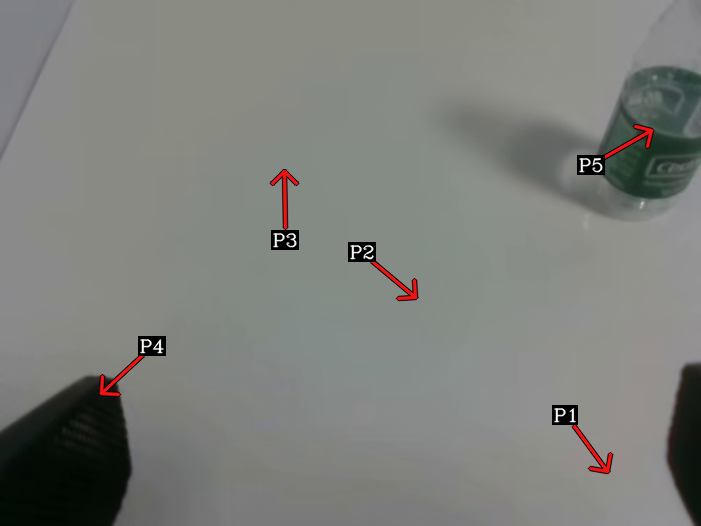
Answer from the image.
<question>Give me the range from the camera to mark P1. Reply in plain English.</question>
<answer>The z-distance from the camera to mark P1 is 32.8 centimeters.</answer>
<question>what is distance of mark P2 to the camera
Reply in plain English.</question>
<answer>Seen from the camera, mark P2 lies at a depth of 38.9 centimeters.</answer>
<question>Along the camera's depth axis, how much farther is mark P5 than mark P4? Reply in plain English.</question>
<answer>The additional distance from the camera to mark P5, beyond mark P4, is 23.0 centimeters.</answer>
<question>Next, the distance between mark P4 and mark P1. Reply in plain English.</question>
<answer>The straight-line distance between mark P4 and mark P1 is 28.2 centimeters.</answer>
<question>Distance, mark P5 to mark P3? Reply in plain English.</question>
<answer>The distance from mark P5 to mark P3 is 22.7 centimeters.</answer>
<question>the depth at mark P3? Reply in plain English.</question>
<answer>From the lens, mark P3 is about 45.1 centimeters away.</answer>
